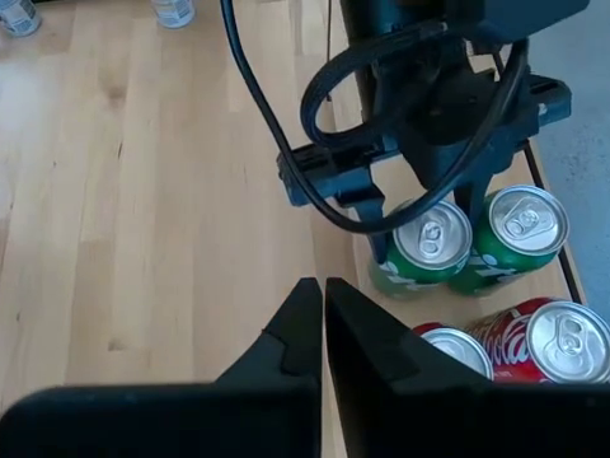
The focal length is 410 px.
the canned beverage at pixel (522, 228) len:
0.083 meters
